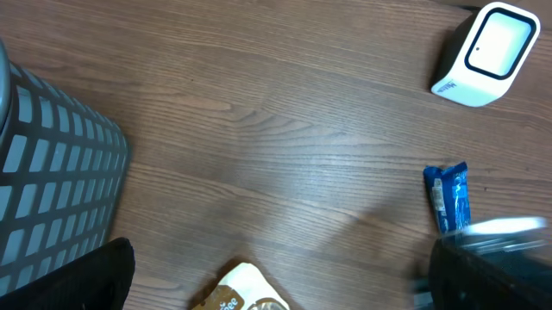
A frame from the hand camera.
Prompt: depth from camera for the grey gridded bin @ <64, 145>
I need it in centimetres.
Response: The grey gridded bin @ <64, 145> sits about 24.2 cm away.

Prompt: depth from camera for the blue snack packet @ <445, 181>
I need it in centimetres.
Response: The blue snack packet @ <445, 181> sits about 41.9 cm away.

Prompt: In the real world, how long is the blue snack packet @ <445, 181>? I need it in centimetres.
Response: I'd put the blue snack packet @ <445, 181> at 9.3 cm.

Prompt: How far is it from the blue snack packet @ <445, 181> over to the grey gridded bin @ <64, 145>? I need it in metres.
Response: Looks like 0.476 m.

